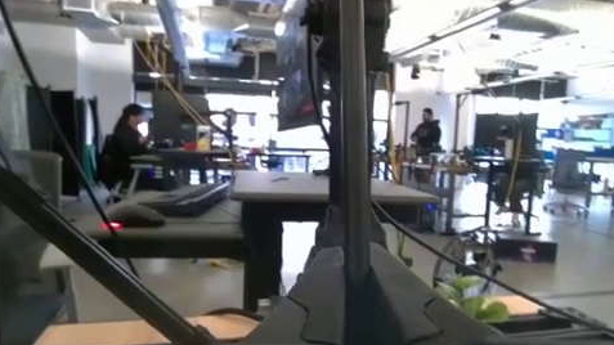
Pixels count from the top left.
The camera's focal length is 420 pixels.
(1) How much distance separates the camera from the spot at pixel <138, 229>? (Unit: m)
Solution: 0.834 m.
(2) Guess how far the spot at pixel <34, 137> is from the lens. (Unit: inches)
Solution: 183.8 in.
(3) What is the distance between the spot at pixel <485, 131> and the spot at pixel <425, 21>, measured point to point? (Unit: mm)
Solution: 1338 mm.
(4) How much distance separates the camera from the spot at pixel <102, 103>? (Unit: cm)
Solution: 488.9 cm.
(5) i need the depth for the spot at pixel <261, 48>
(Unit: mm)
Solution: 4830 mm.
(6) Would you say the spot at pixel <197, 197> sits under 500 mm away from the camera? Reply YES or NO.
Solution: NO.
